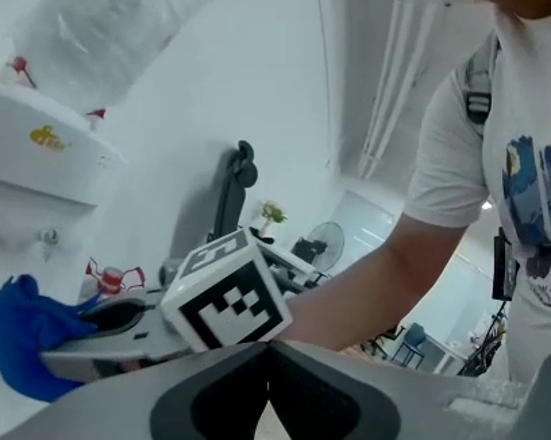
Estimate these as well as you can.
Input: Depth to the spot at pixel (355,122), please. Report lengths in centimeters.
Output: 292.1 cm
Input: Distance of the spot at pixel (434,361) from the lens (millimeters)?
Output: 2805 mm
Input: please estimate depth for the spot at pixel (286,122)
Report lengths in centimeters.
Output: 137.0 cm
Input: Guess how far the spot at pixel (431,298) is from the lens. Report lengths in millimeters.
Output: 3292 mm
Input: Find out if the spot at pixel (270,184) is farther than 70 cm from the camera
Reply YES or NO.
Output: YES
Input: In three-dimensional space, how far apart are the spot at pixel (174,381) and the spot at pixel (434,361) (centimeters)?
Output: 489.3 cm
